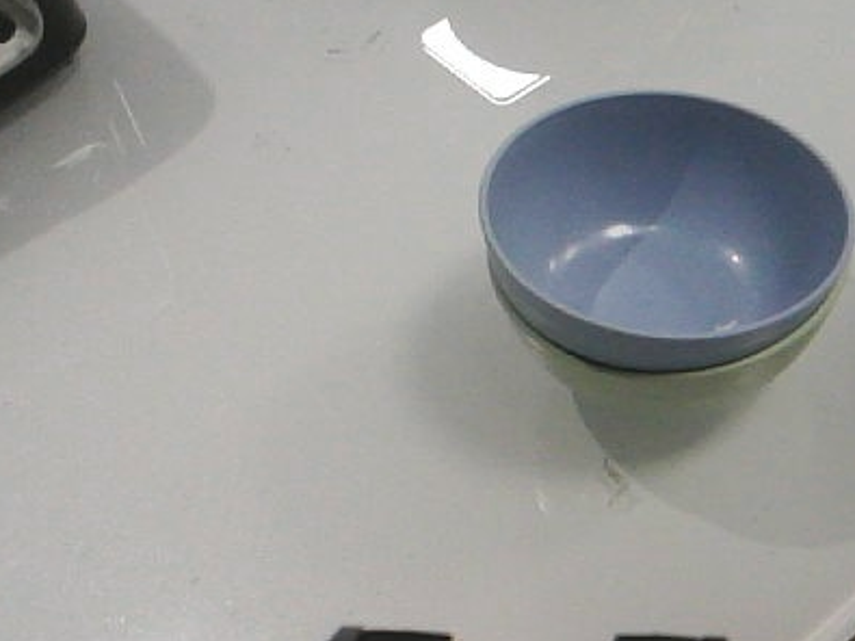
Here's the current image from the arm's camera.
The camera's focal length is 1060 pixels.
Operator: Teleop here, how wide is the blue bowl at pixel [669, 230] so I can set the jaws, in cm?
Robot: About 13.1 cm.
